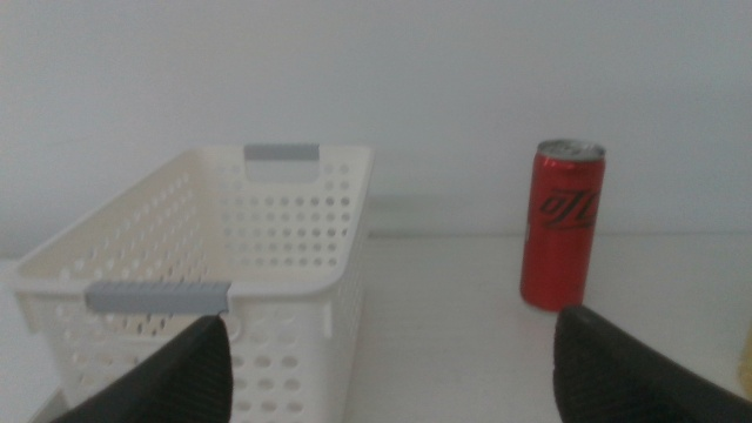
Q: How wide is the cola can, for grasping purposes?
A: about 5.3 cm
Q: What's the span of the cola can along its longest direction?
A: about 15.3 cm
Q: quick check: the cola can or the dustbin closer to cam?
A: the cola can
